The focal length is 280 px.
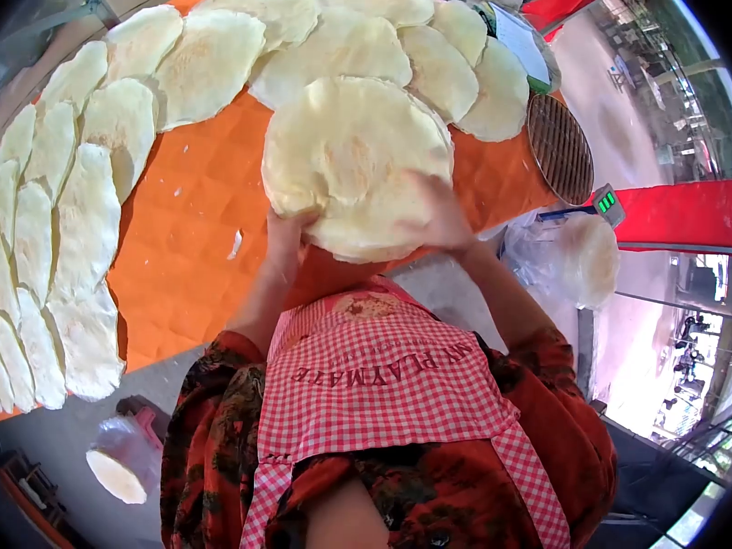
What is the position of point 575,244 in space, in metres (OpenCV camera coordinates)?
(0.898, -0.127, 0.948)

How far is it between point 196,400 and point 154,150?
1.659 ft

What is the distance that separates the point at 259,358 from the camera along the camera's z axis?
36.0cm

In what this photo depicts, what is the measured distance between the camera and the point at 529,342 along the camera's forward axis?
0.363 meters

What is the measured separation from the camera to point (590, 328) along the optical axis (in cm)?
179.7

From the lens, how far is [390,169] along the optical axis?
53.2 cm

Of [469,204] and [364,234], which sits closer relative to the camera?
[364,234]

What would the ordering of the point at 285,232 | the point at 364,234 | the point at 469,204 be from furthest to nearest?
the point at 469,204 > the point at 364,234 > the point at 285,232

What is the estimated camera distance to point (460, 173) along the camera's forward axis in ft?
2.017

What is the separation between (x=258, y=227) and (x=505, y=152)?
655 millimetres

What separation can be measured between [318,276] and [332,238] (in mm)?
81

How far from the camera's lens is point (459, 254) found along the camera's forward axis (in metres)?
0.415

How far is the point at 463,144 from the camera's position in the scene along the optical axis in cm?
61.3

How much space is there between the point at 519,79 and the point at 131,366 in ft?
4.378

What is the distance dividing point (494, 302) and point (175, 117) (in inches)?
28.14

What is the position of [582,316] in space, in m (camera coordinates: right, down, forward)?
(1.858, 0.355, 1.860)

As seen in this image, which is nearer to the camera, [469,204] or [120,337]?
[120,337]

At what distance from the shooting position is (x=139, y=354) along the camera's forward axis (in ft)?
1.473

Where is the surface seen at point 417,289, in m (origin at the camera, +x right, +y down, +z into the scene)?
(0.264, 0.078, 1.441)

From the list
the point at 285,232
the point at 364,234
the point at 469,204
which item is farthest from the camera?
the point at 469,204

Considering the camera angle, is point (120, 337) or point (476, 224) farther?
point (476, 224)

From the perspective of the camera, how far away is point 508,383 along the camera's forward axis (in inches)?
9.08

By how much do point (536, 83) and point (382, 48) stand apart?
1.688 feet
